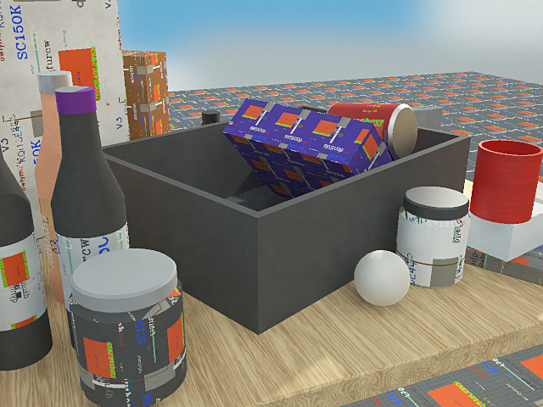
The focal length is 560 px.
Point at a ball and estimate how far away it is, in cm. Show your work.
Position in the image: (382, 278)
Edges: (362, 258), (402, 297)
Size in the image = sqrt((402 - 362)^2 + (297 - 258)^2) = 56 px
Physical size: about 5.5 cm
Distance = focal length * physical size / size in the image = 560 * 5.5 / 56 = 55.0 cm
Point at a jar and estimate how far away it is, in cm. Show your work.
Position in the image: (128, 327)
Edges: (73, 331), (183, 324)
Size in the image = sqrt((183 - 73)^2 + (331 - 324)^2) = 110 px
Physical size: about 8.2 cm
Distance = focal length * physical size / size in the image = 560 * 8.2 / 110 = 41.7 cm
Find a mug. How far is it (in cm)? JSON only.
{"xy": [506, 181], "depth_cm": 60.0}
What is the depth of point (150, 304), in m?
0.410
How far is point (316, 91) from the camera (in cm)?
512.5
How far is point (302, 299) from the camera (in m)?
0.568
